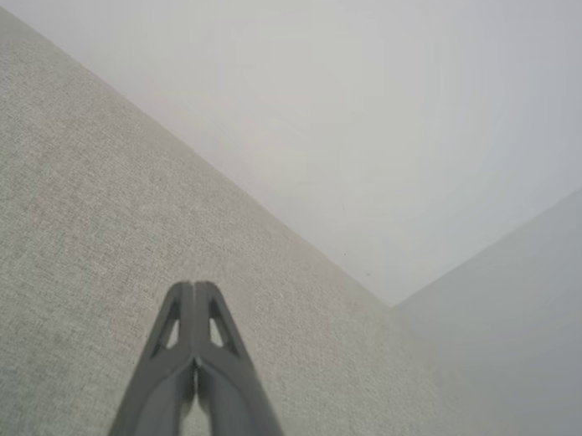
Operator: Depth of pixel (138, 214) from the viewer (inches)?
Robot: 10.4 inches.
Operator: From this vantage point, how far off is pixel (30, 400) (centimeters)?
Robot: 14.3 centimeters.
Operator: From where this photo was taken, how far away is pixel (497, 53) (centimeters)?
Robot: 59.7 centimeters.
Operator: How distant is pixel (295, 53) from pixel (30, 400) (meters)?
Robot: 0.542 meters.
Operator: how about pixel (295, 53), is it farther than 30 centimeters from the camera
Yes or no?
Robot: Yes.
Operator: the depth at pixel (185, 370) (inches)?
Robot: 2.9 inches.
